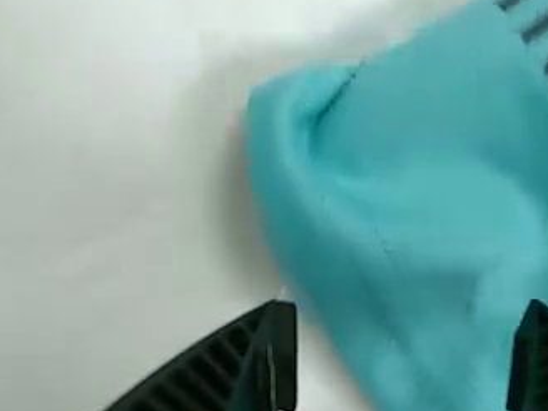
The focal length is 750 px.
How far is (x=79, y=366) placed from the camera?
17.6 cm

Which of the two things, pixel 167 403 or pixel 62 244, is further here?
pixel 62 244

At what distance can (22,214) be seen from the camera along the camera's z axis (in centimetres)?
16.9

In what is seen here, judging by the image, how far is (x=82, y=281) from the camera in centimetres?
17.0

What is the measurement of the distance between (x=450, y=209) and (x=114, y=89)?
72 millimetres

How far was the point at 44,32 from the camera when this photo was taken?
0.16m

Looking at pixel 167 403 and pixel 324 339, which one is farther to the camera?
pixel 324 339

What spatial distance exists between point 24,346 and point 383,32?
0.11 m

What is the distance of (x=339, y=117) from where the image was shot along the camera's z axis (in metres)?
0.14

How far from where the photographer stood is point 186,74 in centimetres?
15.2

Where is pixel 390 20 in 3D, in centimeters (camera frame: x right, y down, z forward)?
(2.2, -3.4, 13.9)

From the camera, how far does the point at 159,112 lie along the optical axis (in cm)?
15.5

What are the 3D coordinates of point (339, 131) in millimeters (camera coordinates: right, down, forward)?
(13, -14, 145)

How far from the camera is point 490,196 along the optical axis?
14.2 cm

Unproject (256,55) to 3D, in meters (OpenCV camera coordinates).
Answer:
(-0.003, -0.029, 0.147)

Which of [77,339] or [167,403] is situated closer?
[167,403]

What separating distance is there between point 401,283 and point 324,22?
5.2cm

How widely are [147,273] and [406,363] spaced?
0.06 metres

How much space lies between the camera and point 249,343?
0.12 metres

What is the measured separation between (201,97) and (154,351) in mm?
58
